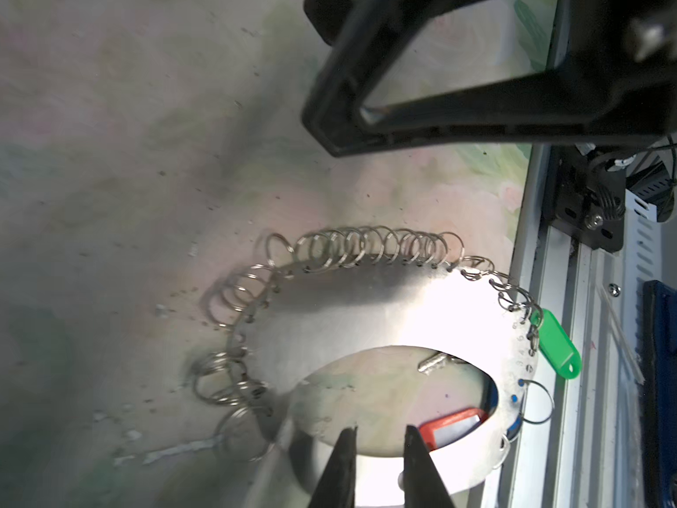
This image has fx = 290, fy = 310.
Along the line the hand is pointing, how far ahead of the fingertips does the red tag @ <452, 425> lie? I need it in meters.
about 0.051 meters
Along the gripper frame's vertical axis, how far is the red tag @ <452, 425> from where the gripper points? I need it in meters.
down: 0.061 meters
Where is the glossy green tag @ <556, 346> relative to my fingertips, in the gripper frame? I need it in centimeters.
right: 12.2 centimeters; down: 4.4 centimeters; forward: 9.2 centimeters
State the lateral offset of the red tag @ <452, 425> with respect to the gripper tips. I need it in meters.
right: 0.045 meters
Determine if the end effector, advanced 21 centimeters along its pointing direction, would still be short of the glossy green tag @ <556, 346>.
no
